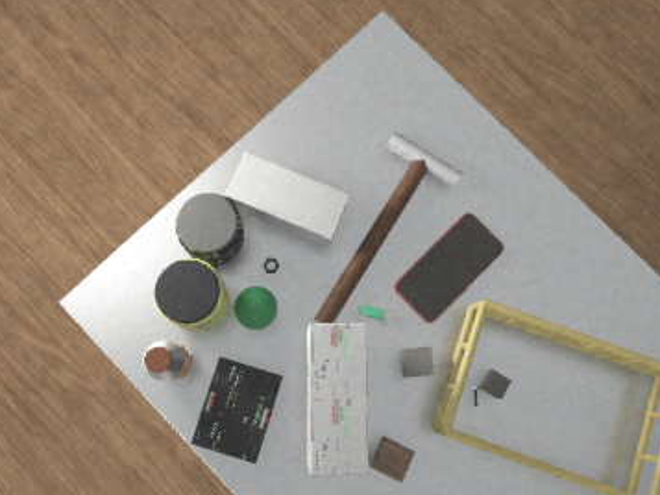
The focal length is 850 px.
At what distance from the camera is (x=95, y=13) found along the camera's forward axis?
6.444ft

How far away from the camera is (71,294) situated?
1147 mm

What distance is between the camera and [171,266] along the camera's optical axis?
1019 millimetres

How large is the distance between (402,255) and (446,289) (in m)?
0.075

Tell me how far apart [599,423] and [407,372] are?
272 millimetres

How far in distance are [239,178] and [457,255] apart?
316 mm

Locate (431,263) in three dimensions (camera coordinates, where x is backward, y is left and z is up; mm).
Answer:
(-1167, -139, -21)

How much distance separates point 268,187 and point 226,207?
70mm

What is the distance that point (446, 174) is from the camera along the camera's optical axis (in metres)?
1.169

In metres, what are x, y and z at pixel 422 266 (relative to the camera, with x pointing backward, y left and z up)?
(-1.166, -0.126, -0.026)

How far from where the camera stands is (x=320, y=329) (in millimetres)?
962

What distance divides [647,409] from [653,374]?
0.047 metres

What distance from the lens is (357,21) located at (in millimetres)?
1992

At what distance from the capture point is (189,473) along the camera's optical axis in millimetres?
1826

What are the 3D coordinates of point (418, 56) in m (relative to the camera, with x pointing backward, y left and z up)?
(-1.220, -0.129, 0.278)

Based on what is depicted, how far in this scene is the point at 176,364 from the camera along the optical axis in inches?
40.35

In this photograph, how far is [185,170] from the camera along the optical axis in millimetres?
1919
